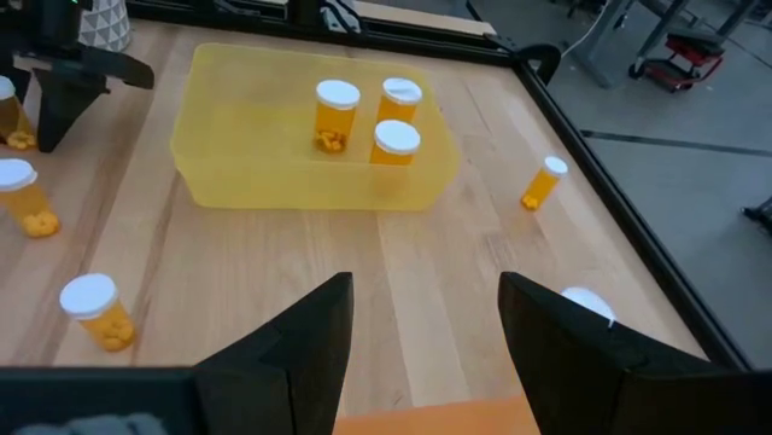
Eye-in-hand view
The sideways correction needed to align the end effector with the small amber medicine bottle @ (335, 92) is six centimetres to the left.
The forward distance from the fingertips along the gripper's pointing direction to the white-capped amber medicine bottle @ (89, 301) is nine centimetres.
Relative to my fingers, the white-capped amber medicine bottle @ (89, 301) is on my left.
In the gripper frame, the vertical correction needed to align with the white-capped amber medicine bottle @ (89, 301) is seven centimetres down.
